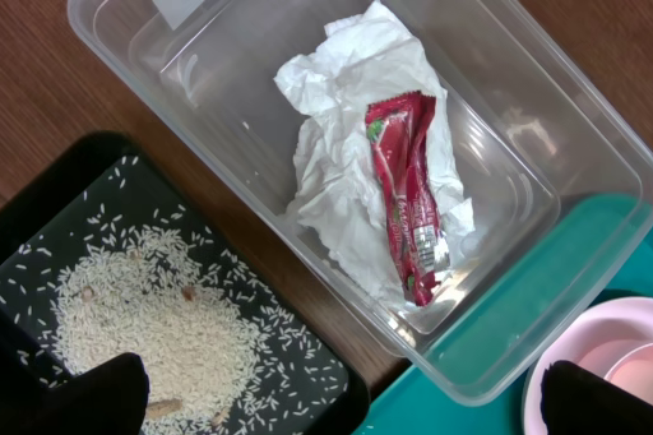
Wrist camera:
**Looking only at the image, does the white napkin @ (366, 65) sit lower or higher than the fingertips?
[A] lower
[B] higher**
B

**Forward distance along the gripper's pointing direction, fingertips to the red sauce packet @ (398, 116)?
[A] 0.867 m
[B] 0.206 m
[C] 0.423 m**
B

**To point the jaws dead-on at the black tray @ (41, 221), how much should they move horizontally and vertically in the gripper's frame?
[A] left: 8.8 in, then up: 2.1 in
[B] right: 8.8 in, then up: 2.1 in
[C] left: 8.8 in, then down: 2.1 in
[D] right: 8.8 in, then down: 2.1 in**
C

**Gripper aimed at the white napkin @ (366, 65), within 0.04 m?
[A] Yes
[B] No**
B

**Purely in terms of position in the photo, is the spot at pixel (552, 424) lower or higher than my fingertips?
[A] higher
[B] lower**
B

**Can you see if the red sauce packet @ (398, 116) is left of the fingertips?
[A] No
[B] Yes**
A

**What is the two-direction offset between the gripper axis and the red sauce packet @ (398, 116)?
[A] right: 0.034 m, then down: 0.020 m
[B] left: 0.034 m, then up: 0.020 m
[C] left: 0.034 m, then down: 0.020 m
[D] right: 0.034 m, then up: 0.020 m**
D

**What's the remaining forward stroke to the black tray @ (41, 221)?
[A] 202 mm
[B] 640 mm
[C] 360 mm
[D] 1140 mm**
A

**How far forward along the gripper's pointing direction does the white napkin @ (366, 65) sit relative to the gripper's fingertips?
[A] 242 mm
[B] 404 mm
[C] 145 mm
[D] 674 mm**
A

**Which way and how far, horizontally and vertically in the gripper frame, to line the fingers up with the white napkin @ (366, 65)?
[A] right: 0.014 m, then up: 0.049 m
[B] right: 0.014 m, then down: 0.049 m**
A

